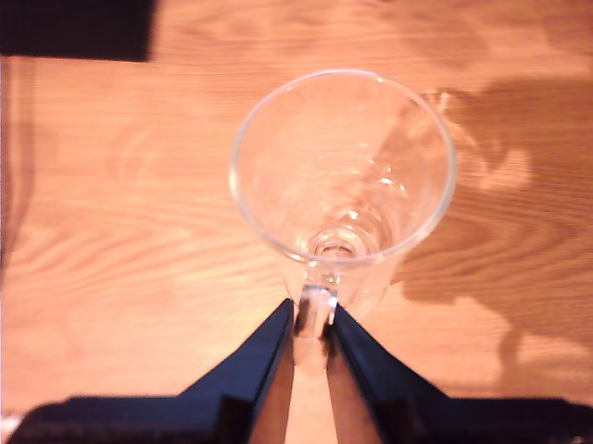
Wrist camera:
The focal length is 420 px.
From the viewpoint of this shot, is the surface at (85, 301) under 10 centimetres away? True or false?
false
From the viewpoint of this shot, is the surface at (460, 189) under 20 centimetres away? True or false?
false
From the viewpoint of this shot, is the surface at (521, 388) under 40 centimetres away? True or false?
true
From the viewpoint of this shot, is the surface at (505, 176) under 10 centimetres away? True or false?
false
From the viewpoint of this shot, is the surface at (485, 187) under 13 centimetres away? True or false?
false
